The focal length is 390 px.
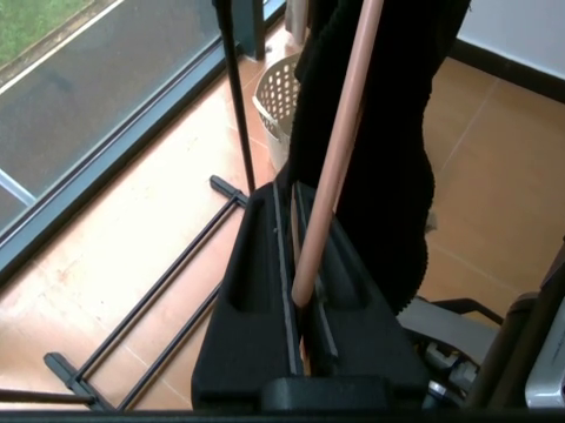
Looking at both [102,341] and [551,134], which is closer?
[102,341]

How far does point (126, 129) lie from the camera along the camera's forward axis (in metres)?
1.359

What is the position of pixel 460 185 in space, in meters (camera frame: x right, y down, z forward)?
(0.600, -0.090, 1.329)

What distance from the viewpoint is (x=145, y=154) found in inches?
54.24

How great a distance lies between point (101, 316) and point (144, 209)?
1.210 ft

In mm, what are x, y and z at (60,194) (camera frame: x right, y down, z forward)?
(-752, -58, 1245)

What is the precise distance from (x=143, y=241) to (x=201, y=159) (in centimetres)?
36.2

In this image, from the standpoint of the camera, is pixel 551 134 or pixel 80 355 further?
pixel 551 134

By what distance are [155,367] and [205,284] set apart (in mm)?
268

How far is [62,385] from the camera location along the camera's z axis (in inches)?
40.46

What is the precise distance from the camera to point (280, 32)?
1.683m

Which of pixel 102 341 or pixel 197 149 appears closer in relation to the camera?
pixel 102 341

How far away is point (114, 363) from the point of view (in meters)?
1.058

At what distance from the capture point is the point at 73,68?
42.70 inches

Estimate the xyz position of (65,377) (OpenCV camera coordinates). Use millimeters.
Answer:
(-598, 459, 1007)

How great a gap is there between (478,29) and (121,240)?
1.484m

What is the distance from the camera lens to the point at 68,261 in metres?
1.192

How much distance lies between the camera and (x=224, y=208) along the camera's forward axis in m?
1.253

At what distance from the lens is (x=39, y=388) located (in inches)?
40.40

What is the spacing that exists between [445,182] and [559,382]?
114.0 cm

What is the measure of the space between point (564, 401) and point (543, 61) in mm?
1495
